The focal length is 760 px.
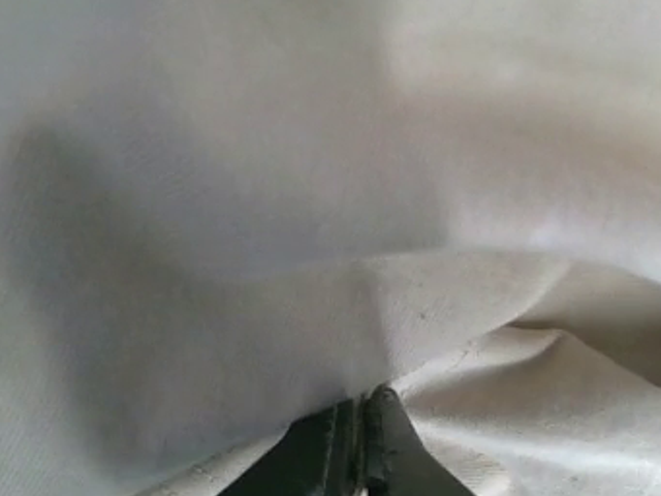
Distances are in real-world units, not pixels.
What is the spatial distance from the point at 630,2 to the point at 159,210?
79mm

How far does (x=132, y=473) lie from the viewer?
0.439 feet

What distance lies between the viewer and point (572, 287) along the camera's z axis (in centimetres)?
14.7

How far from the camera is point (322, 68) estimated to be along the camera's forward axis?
115 millimetres

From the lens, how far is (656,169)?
128mm

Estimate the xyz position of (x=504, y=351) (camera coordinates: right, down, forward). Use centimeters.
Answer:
(3.5, 2.1, 15.0)

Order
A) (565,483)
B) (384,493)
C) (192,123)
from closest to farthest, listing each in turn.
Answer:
1. (384,493)
2. (192,123)
3. (565,483)

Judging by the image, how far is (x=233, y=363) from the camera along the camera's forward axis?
133 millimetres

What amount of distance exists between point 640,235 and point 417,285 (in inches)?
1.54

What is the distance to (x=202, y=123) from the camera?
11.4cm

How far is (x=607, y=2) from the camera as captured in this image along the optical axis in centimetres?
11.5

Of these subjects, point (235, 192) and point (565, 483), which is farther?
point (565, 483)

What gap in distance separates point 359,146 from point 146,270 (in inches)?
1.59

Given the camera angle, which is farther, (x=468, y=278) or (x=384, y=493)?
(x=468, y=278)

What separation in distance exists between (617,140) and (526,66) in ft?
0.068

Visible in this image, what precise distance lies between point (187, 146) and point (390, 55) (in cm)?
3.4

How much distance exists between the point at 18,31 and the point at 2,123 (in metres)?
0.013

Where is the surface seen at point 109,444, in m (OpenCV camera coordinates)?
(-0.039, 0.035, 0.133)

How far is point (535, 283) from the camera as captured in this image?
0.137m

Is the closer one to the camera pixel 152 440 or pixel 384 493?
pixel 384 493

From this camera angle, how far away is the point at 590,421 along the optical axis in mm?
155

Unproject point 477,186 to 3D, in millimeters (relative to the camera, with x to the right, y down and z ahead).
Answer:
(24, -10, 121)

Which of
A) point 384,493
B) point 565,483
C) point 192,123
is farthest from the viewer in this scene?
point 565,483
